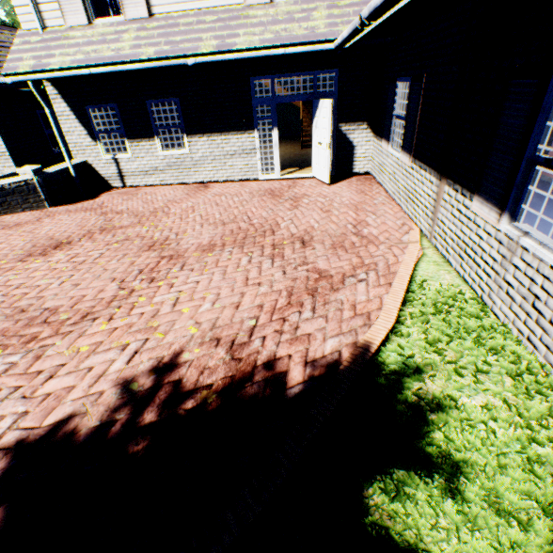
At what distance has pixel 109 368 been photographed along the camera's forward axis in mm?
3165

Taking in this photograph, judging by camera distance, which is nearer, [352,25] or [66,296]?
[66,296]

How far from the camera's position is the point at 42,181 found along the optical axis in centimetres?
838

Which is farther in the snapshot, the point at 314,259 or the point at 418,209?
the point at 418,209

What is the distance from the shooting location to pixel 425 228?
5736mm

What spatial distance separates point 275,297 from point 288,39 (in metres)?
6.82

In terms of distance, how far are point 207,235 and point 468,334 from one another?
4870 mm

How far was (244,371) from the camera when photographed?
10.1 ft

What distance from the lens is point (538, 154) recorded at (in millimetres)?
3063

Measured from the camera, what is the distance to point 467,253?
4.34 m

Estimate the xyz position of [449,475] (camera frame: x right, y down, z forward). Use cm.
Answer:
(126, 146, 225)

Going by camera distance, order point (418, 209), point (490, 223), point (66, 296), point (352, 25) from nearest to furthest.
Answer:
point (490, 223) < point (66, 296) < point (352, 25) < point (418, 209)

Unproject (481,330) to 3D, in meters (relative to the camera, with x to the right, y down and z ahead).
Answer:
(2.33, 0.62, 3.51)

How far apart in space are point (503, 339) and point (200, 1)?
10172mm

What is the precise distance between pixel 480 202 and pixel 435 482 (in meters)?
3.36

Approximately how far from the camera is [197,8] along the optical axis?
26.0 feet

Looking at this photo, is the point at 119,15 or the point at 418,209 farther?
the point at 119,15

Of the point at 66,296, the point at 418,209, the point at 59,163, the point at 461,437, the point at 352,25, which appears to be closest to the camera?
the point at 461,437

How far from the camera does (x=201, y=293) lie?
4358 millimetres

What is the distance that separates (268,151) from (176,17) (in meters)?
6.94

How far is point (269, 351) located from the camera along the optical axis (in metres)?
3.33

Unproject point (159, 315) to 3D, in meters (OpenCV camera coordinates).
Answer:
(-1.55, 0.52, 3.93)

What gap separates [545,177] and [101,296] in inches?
416
